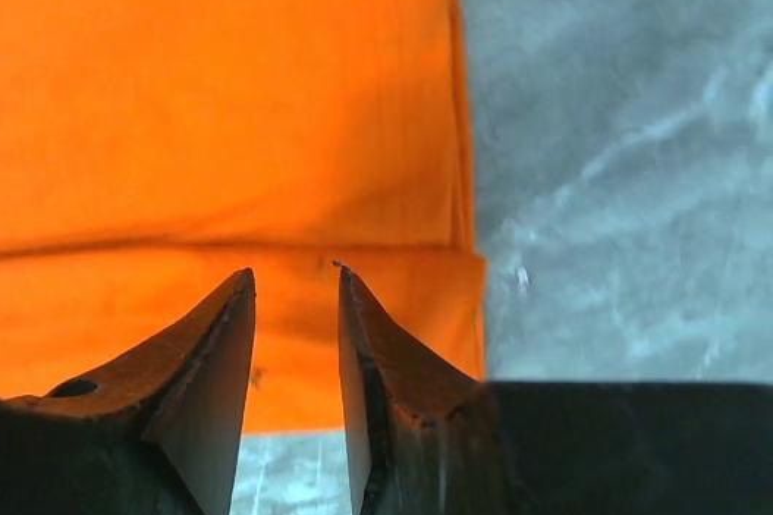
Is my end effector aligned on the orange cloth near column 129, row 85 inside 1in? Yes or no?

No

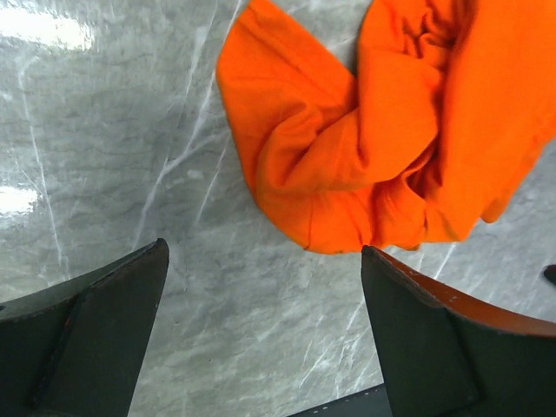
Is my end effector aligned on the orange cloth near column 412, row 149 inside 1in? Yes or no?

No

